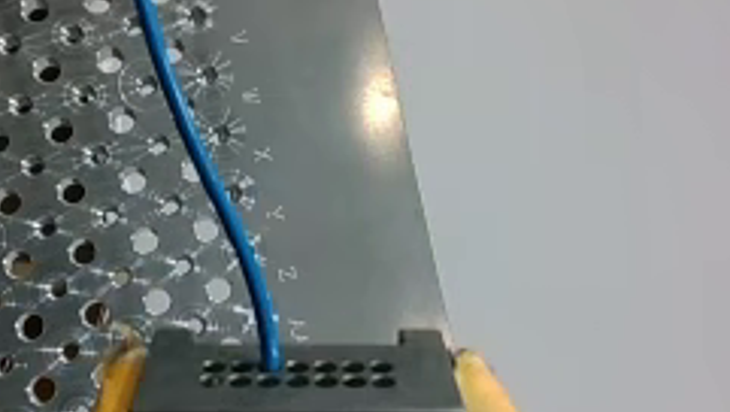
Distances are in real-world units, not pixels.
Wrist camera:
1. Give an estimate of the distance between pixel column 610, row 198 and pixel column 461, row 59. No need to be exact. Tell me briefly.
Looks like 70 mm.
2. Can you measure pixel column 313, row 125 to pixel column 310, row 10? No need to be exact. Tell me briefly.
It comes to 39 mm.
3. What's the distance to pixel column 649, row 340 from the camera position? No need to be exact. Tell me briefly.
The depth is 320 mm.
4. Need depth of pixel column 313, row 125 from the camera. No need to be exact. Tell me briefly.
Somewhere near 304 mm.
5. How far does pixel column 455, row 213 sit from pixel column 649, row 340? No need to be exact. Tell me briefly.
Roughly 80 mm in a straight line.
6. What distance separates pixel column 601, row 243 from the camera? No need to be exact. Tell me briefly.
Pixel column 601, row 243 sits about 322 mm away.
